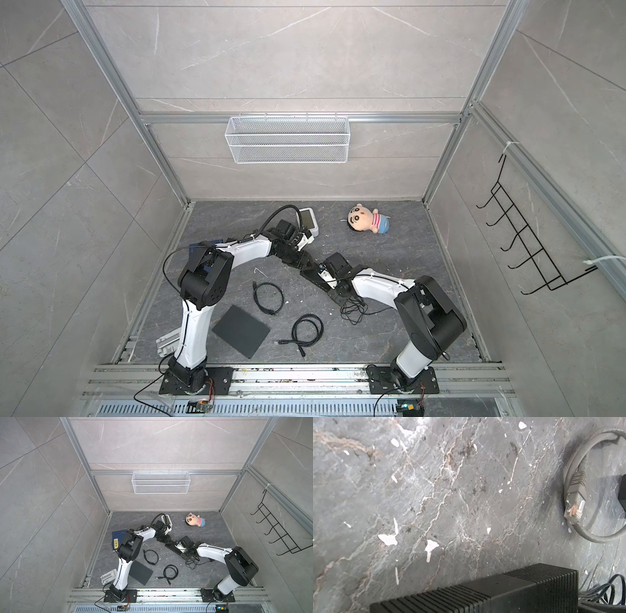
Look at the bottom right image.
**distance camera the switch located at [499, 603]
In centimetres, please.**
About 10.7 centimetres.

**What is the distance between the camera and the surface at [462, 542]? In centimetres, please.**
About 12.8 centimetres.

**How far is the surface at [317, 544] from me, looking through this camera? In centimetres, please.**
About 7.3 centimetres.

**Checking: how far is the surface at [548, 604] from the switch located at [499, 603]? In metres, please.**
About 0.046 metres.

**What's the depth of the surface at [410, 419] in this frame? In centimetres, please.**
About 10.5 centimetres.

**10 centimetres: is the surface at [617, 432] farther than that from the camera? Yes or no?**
Yes.

